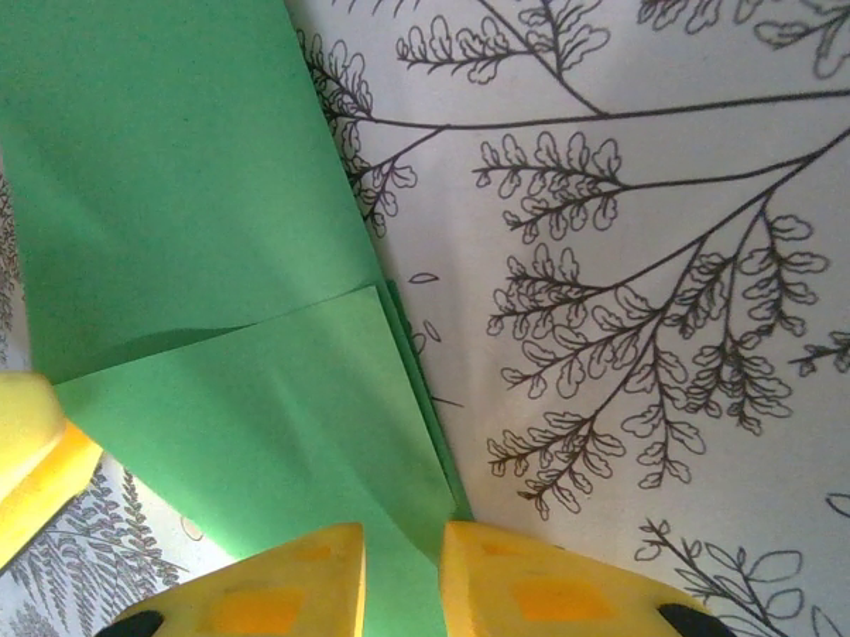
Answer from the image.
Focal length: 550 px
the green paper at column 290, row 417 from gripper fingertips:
1.2 inches
